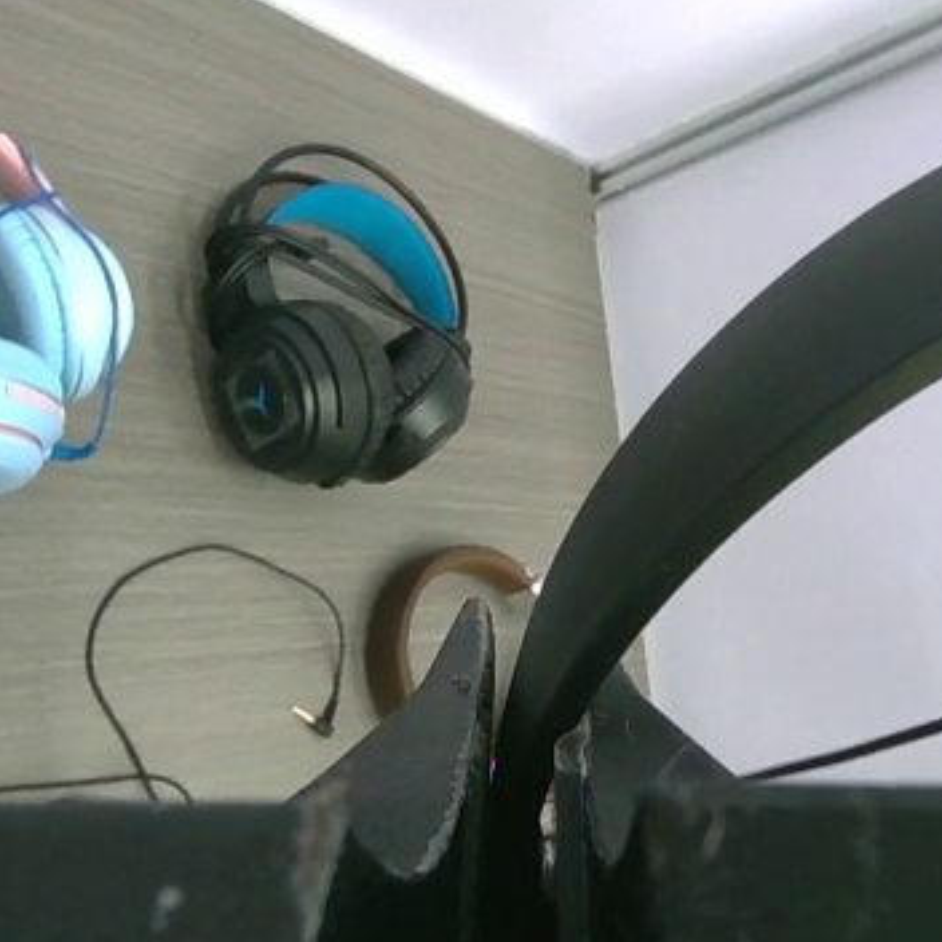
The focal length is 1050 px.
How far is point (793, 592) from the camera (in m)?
0.860
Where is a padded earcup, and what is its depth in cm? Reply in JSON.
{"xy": [301, 381], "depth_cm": 53.7}
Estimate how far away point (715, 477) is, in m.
0.087
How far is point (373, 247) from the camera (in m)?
0.682
